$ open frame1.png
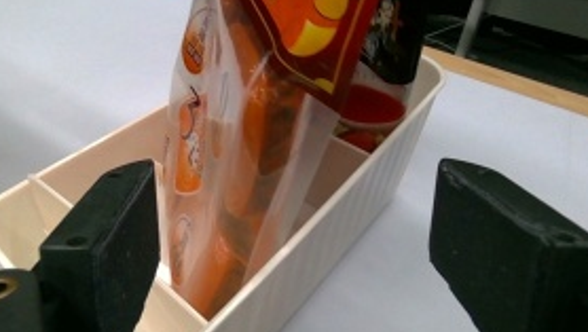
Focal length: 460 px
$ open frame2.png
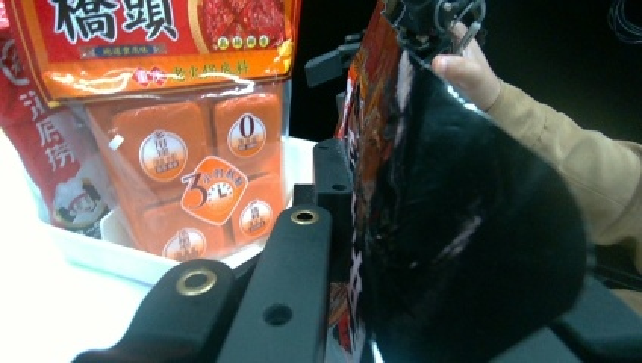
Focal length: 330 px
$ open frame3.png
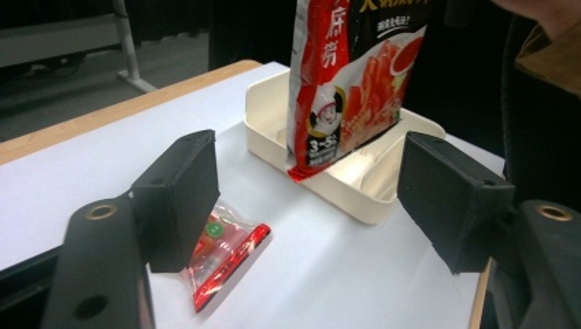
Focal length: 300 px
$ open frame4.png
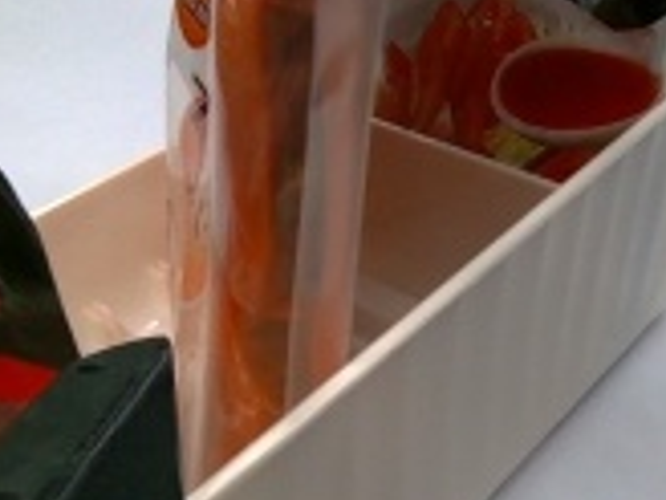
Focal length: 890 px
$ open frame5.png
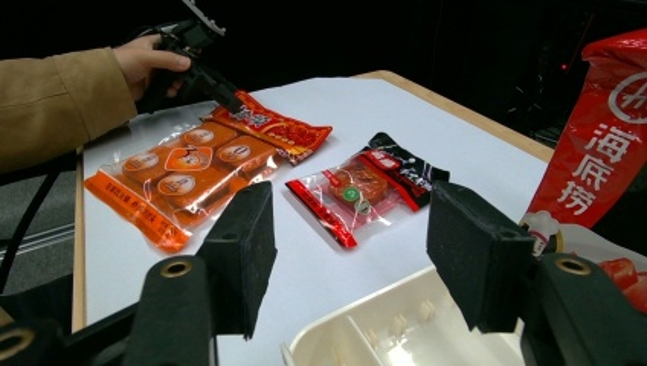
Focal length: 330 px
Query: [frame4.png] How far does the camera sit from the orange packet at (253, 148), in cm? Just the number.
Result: 12.7
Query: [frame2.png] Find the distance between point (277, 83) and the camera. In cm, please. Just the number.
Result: 27.6
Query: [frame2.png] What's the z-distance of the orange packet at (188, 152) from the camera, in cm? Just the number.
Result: 24.6
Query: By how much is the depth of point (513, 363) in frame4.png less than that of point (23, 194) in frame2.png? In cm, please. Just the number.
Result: 14.9
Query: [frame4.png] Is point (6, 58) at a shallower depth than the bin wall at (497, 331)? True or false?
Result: false
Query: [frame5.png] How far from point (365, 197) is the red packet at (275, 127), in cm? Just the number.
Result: 19.8
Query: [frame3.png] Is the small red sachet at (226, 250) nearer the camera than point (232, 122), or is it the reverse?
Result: small red sachet at (226, 250)
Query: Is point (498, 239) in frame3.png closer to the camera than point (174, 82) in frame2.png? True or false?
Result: true
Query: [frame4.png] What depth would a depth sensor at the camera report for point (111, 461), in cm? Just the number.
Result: 7.5
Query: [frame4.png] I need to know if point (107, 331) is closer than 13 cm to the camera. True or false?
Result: false
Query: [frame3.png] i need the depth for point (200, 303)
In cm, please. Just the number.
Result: 24.9
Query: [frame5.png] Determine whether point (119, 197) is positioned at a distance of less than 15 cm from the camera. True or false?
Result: false
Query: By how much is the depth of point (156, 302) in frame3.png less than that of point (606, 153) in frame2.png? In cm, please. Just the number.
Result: 11.4
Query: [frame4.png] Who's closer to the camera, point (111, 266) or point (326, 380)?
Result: point (326, 380)
